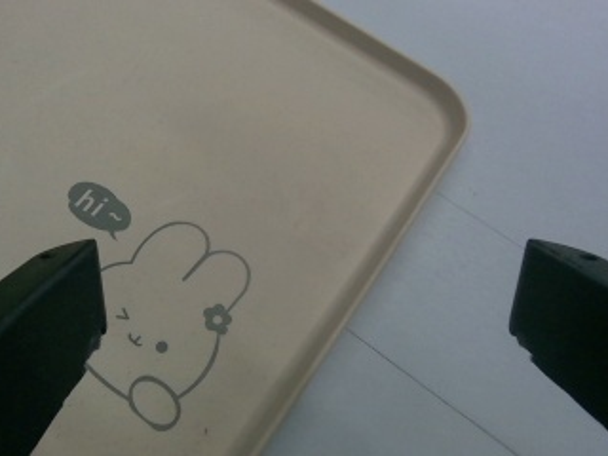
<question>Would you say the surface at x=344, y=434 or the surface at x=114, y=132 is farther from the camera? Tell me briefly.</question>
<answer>The surface at x=114, y=132.</answer>
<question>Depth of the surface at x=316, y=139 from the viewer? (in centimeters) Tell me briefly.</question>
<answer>Close to 22.4 cm.</answer>
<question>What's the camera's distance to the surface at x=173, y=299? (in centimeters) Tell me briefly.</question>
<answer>Close to 17.0 cm.</answer>
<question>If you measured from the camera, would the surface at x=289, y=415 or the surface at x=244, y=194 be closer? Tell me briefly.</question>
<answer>Going with the surface at x=289, y=415.</answer>
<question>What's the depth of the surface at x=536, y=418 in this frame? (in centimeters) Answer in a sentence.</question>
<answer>Its depth is about 18.7 cm.</answer>
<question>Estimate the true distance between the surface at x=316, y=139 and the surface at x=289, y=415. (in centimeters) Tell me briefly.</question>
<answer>About 13.7 cm apart.</answer>
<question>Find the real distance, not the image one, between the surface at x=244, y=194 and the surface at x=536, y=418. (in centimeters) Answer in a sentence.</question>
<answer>My estimate is 16.3 cm.</answer>
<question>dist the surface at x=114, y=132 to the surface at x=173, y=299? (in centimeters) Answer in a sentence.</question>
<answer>The distance is about 9.2 cm.</answer>
